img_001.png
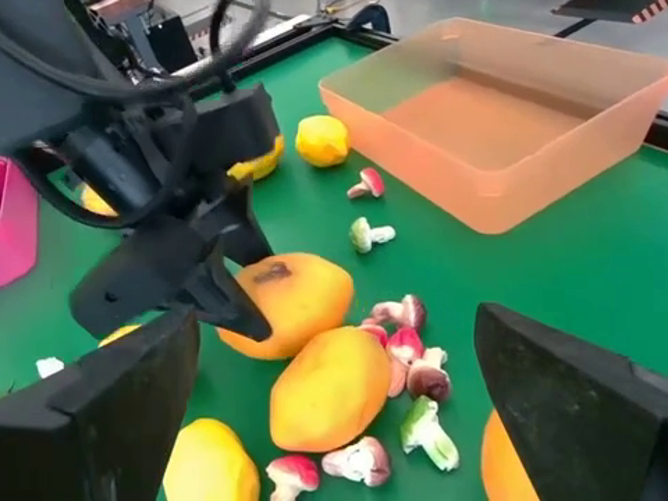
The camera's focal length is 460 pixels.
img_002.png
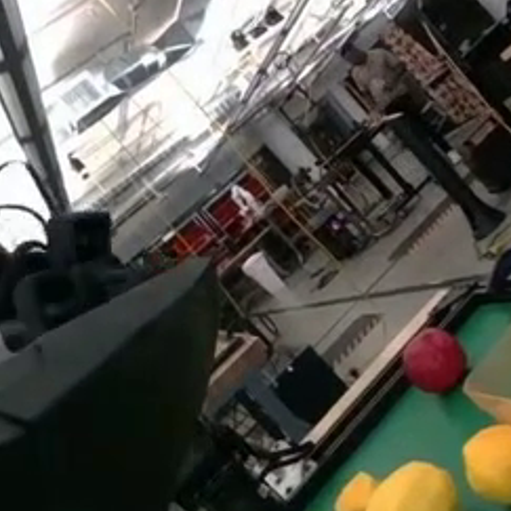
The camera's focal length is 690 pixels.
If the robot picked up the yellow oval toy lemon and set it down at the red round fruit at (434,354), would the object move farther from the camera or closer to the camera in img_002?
farther
